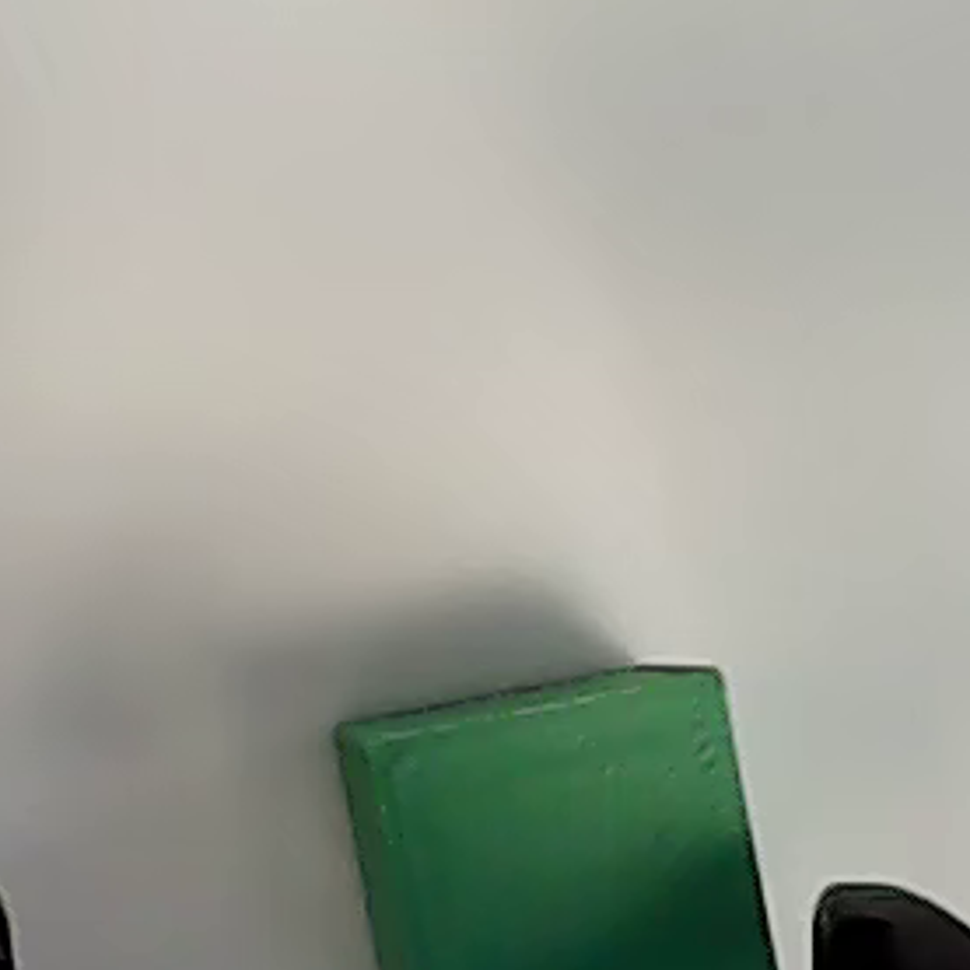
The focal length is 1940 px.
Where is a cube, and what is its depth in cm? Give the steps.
Pixel: (558, 866)
Edges: (368, 916), (749, 841)
Span in pixels = √((749 − 368)² + (916 − 841)²) = 388 px
Actual span ≈ 2.4 cm
Depth = focal length × actual span ÷ span in pixels = 1940 × 2.4 ÷ 388 = 12.0 cm
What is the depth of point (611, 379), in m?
0.130
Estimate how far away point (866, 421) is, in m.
0.134
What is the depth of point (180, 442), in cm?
12.2
